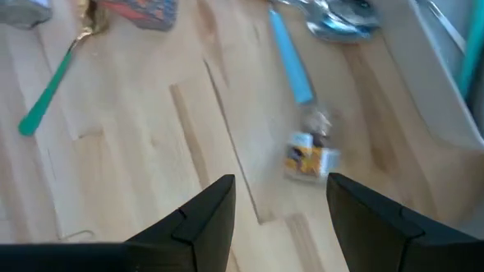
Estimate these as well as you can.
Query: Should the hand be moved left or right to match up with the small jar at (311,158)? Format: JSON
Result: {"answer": "right"}
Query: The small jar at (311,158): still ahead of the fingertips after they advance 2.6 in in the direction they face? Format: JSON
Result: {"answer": true}
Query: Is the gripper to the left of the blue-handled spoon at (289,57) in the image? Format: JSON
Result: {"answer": true}
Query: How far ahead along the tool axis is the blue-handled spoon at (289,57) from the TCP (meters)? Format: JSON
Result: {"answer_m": 0.145}
